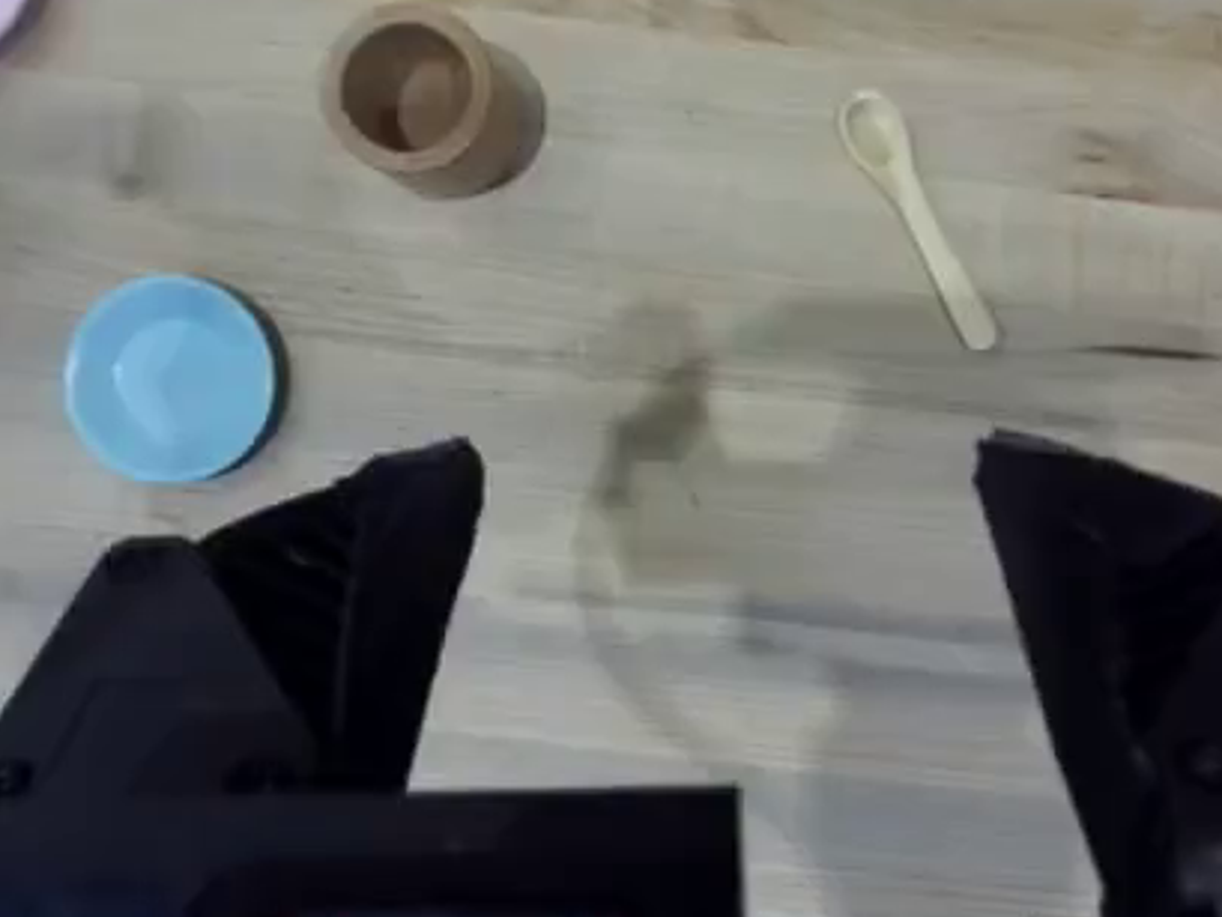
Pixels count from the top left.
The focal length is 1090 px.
Query: For a two-finger grasp, how wide is the light blue plate at 171,374, in centimetres?
Result: I'd estimate 8.3 cm.
Query: distance from camera to the light blue plate at 171,374, in centimetres?
Result: Close to 41.8 cm.
Query: Give me the depth of the tan container at 416,91. (in centimetres)
Result: Somewhere near 40.9 cm.
